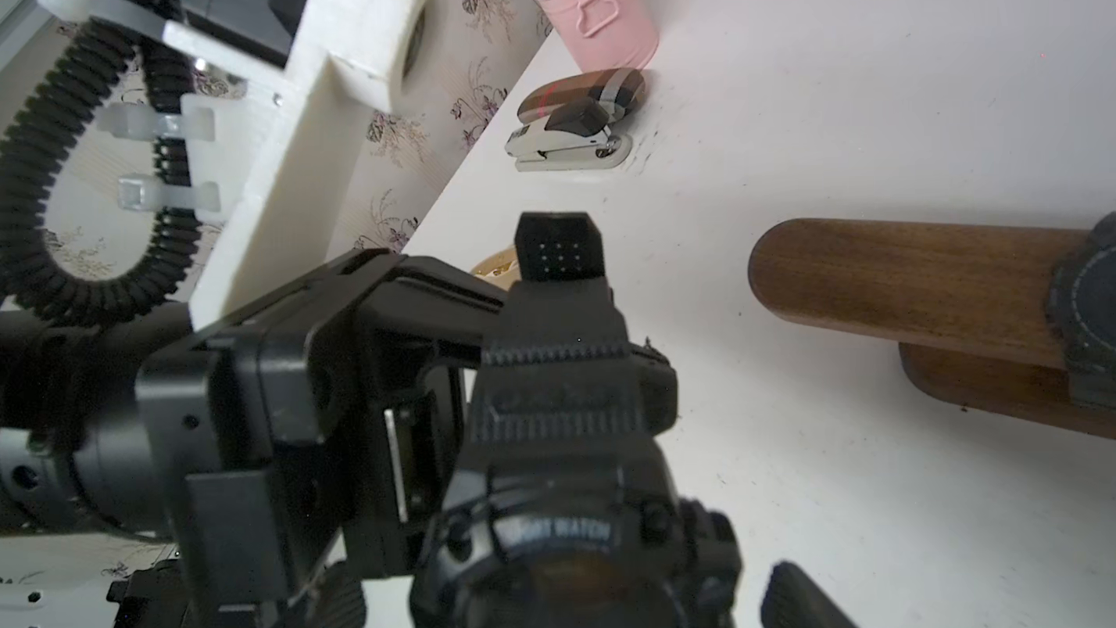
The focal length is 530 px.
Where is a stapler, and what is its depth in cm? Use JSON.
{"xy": [566, 140], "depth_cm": 53.1}
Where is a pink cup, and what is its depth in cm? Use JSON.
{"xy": [598, 12], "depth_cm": 52.4}
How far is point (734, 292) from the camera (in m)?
0.375
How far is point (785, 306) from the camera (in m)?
0.265
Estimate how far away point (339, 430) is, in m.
0.122
